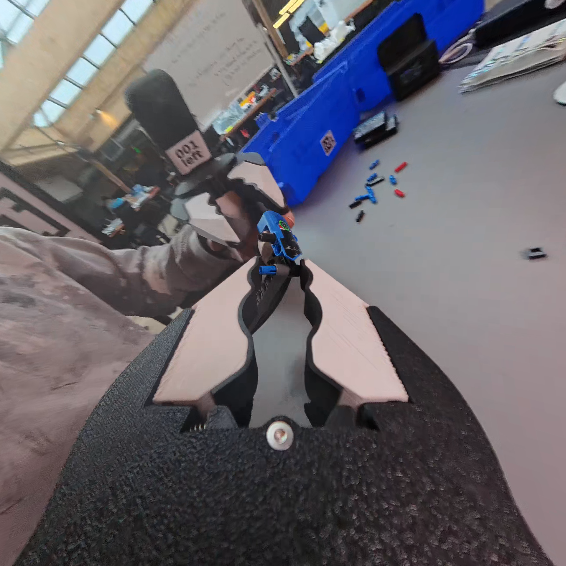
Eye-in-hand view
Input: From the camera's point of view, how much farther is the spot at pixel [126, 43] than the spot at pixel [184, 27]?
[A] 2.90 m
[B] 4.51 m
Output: A
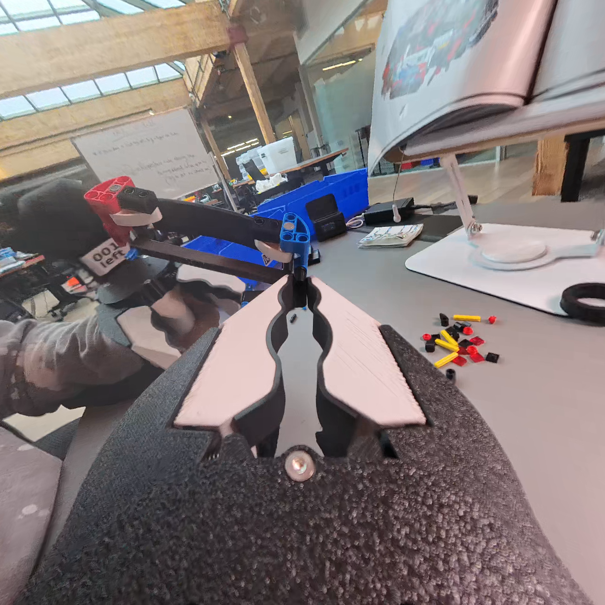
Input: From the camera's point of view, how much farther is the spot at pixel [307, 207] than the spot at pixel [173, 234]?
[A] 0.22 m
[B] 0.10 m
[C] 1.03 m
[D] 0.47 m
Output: D
